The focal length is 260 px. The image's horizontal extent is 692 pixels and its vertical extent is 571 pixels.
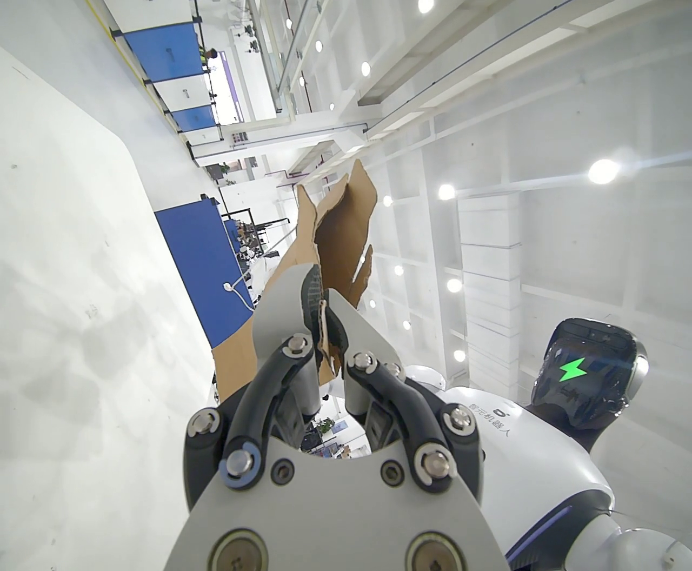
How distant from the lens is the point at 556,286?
11.652 feet

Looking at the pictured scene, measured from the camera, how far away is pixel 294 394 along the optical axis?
9.2 cm

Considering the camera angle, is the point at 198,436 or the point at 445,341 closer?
the point at 198,436

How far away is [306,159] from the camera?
7.590m

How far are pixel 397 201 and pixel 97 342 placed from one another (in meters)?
6.227

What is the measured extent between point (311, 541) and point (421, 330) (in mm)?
6850

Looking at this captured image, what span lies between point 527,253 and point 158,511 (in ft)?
15.562

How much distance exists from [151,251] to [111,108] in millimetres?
3000

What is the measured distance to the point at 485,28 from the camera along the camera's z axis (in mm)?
3165

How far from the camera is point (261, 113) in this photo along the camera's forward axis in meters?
6.182

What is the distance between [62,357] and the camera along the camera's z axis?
22.8 centimetres

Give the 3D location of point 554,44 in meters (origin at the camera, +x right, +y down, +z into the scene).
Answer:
(2.395, -2.731, 2.507)

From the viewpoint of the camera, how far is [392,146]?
5728 millimetres

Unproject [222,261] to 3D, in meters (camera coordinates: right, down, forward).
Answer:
(-0.480, -0.129, 1.078)

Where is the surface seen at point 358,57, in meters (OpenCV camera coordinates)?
(0.432, -4.693, 4.947)

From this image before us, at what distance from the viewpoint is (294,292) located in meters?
0.117

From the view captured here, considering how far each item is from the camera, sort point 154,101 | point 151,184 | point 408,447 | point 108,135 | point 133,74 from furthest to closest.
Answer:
point 154,101 > point 133,74 > point 151,184 > point 108,135 > point 408,447

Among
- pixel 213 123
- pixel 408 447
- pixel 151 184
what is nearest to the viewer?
pixel 408 447

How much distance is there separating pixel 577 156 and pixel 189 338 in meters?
4.228

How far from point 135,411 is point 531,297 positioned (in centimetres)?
495.7

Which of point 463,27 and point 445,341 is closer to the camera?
point 463,27

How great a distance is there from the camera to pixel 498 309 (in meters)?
4.363

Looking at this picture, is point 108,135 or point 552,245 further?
point 552,245
